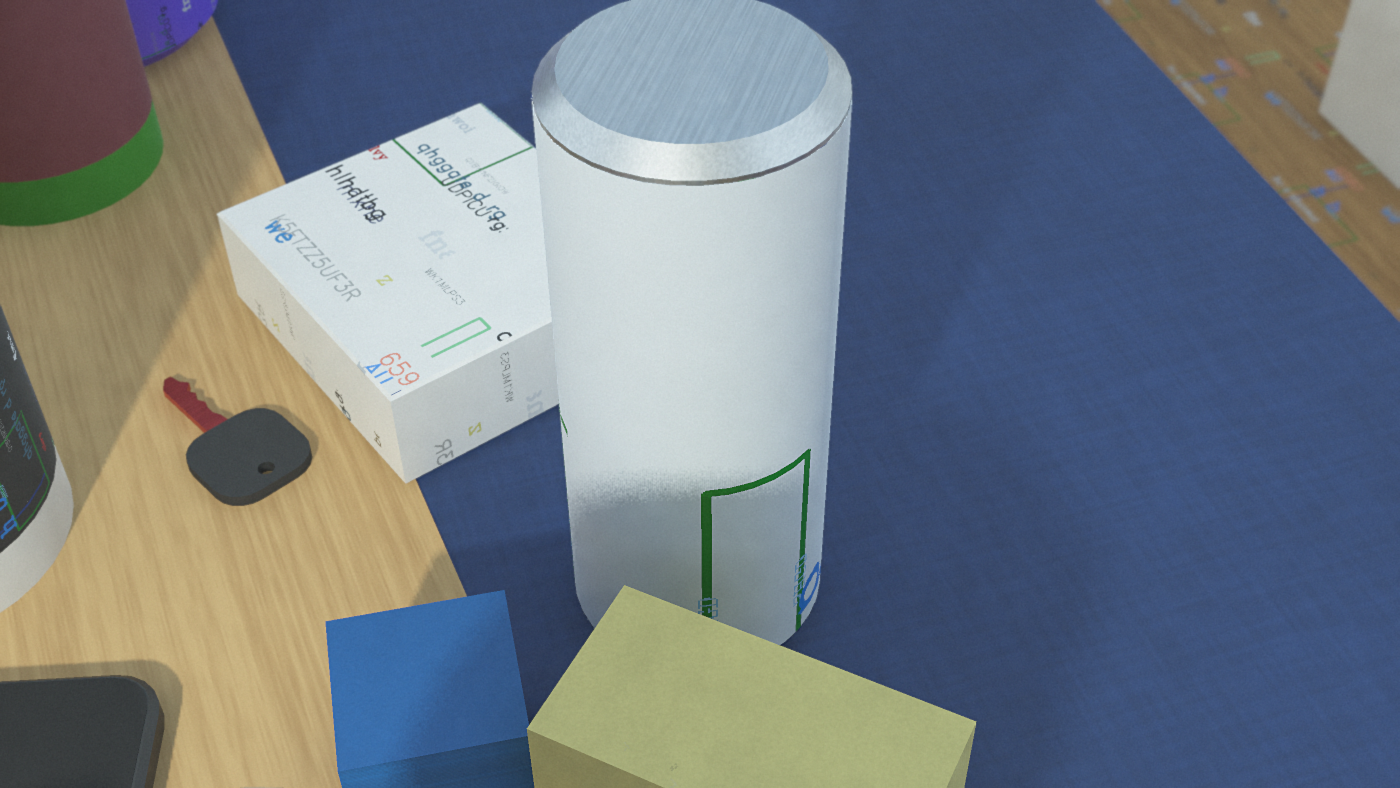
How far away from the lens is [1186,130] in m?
0.493

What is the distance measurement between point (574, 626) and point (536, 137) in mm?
124

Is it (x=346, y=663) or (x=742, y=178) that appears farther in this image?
(x=346, y=663)

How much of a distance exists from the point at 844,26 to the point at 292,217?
199 mm

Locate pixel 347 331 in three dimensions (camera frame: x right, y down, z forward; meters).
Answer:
(-0.081, -0.014, 0.389)

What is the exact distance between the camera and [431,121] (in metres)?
0.498

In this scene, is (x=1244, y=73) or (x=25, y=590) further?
(x=1244, y=73)

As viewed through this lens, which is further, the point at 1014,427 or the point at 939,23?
the point at 939,23

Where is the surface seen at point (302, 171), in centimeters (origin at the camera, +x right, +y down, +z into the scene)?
(-11.3, -6.3, 48.1)

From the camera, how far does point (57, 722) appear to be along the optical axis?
336 millimetres

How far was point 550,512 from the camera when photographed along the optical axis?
38.7 centimetres

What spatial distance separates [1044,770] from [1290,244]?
0.616 ft

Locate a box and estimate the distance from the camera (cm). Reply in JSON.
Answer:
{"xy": [411, 286], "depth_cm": 40.1}

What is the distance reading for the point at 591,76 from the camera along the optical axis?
276 millimetres

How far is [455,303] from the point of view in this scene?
396 mm

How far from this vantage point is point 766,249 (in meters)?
0.275

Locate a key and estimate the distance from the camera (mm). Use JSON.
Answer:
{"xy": [240, 449], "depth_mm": 397}

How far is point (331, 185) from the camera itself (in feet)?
1.408

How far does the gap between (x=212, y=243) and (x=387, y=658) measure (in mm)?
184
